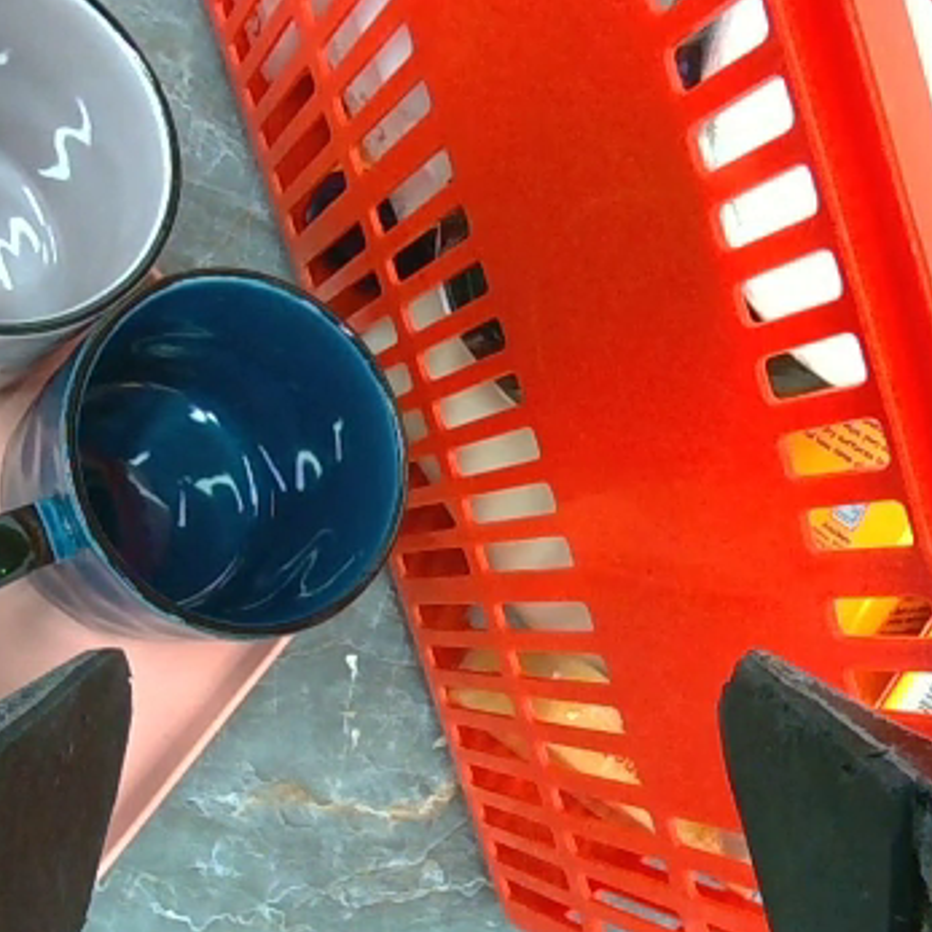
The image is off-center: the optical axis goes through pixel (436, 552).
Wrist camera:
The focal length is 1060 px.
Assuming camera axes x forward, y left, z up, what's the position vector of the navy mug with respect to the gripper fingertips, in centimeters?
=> (17.8, 7.0, 4.2)
